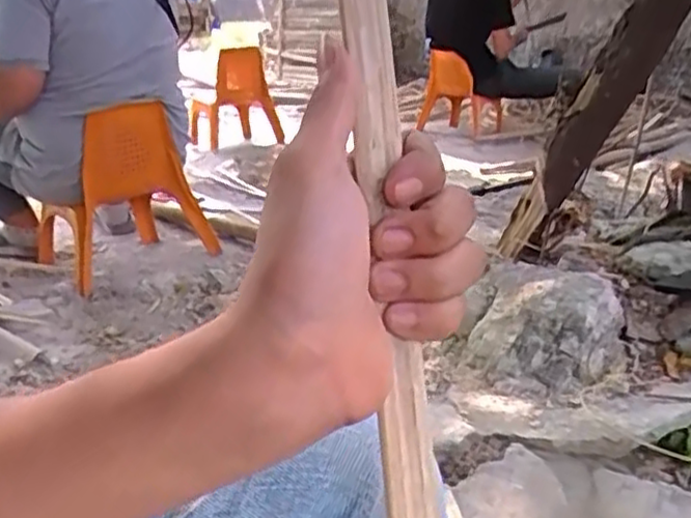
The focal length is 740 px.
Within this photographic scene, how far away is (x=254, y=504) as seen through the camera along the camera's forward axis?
29.6 centimetres

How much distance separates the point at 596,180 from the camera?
2.397m

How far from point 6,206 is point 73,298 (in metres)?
0.416

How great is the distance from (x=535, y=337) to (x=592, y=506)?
0.881 ft

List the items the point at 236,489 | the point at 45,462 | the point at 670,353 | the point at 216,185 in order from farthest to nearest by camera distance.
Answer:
1. the point at 216,185
2. the point at 670,353
3. the point at 236,489
4. the point at 45,462

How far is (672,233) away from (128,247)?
53.77 inches

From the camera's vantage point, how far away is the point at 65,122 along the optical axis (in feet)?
5.421

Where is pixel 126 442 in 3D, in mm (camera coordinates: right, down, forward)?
(-75, 63, 253)

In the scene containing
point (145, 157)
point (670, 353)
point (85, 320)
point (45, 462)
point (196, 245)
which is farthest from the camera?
point (196, 245)

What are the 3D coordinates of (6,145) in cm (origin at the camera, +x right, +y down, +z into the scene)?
(-77.6, -26.0, 169.3)

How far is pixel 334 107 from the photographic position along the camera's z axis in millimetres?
266

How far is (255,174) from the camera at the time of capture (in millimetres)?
2787

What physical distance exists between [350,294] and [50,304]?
154.2cm

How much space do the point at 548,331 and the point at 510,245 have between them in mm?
390

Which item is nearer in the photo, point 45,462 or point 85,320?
point 45,462

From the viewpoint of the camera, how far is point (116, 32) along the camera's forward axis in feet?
5.460

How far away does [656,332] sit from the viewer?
1101 millimetres

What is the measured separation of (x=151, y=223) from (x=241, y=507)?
6.145 ft

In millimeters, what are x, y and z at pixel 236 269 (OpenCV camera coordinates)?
(-260, 26, 1754)

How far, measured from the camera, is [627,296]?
1189mm

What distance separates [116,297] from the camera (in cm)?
164.5

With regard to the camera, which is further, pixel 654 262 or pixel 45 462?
pixel 654 262
